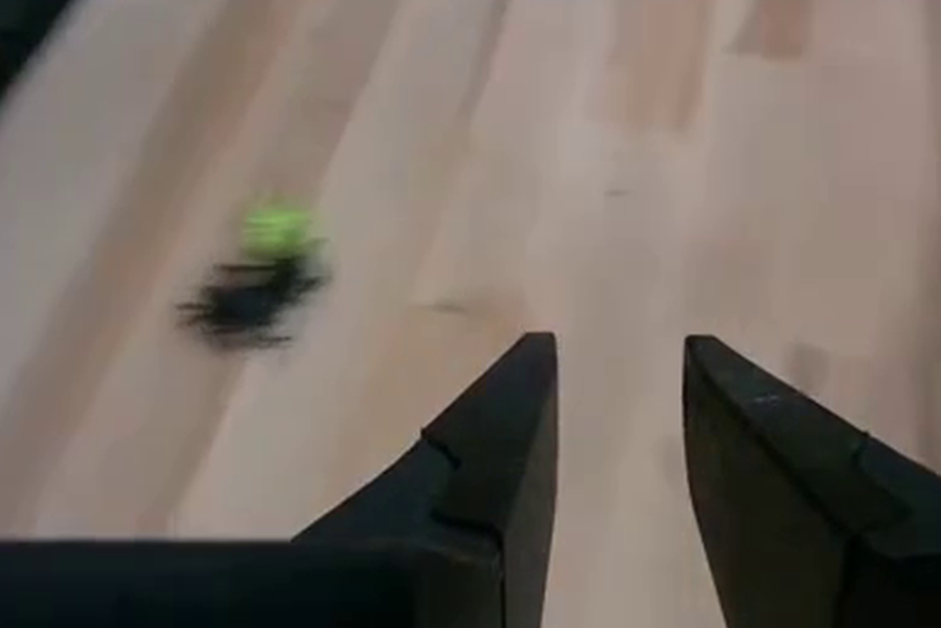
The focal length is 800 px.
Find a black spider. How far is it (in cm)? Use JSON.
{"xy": [240, 306], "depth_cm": 27.1}
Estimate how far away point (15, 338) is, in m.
0.267
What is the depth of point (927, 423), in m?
0.255
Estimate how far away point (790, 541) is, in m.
0.071
